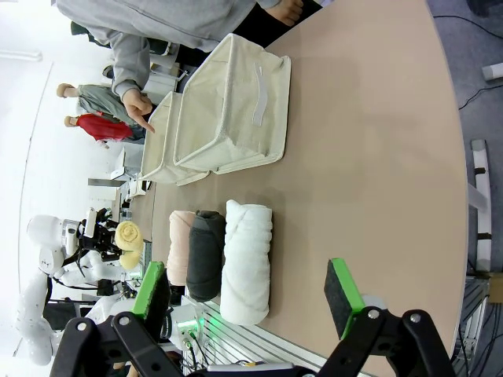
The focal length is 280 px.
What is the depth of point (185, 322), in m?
1.019
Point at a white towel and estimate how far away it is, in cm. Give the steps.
Position in the image: (247, 269)
Endpoints: (243, 325), (249, 204)
Apparent size = √((249 − 243)² + (325 − 204)²) = 121 px
Physical size ≈ 20.9 cm
Distance = focal length × physical size ÷ apparent size = 280 × 20.9 ÷ 121 = 48.4 cm
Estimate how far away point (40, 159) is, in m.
3.818
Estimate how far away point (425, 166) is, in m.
0.285
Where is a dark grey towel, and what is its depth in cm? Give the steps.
Position in the image: (207, 237)
Endpoints: (202, 301), (208, 211)
Apparent size = √((208 − 202)² + (301 − 211)²) = 90 px
Physical size ≈ 21.0 cm
Distance = focal length × physical size ÷ apparent size = 280 × 21.0 ÷ 90 = 65.3 cm
